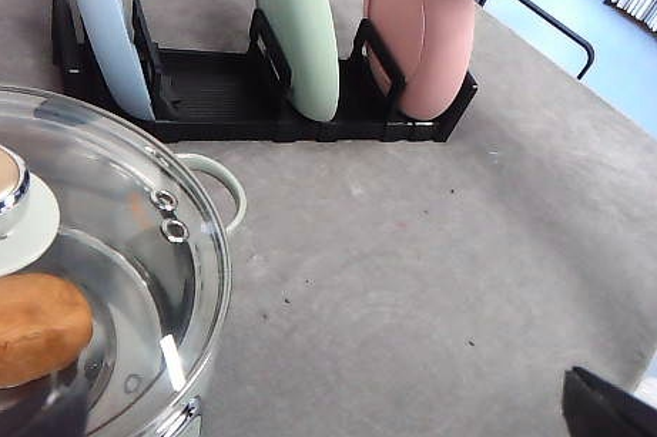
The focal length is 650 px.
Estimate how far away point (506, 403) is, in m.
0.537
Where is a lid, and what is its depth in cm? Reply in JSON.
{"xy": [138, 241], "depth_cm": 43.3}
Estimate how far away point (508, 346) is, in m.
0.578
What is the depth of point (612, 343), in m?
0.623
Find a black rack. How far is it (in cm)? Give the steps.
Location: (208, 94)
Opposite edges: (253, 138), (267, 20)
Size in pixels = √((267 − 253)² + (138 − 20)²) = 119 px
Real size ≈ 11.8 cm
Distance from the camera = focal length × real size / size in pixels = 650 × 11.8 / 119 = 64.5 cm
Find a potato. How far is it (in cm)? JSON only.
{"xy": [6, 332], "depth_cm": 34.1}
